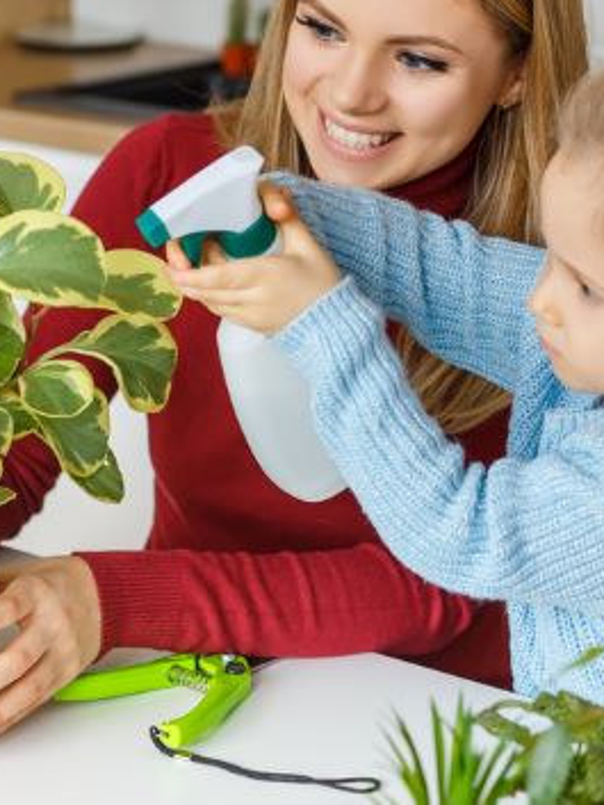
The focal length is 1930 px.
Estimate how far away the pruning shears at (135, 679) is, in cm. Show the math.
Edge pixels: (54, 698), (249, 697)
Actual size parallel to the image plane ≈ 11.6 cm
Size in pixels = √((249 - 54)² + (698 - 697)²) = 195 px
Depth = focal length × actual size / size in pixels = 1930 × 11.6 / 195 = 114.8 cm
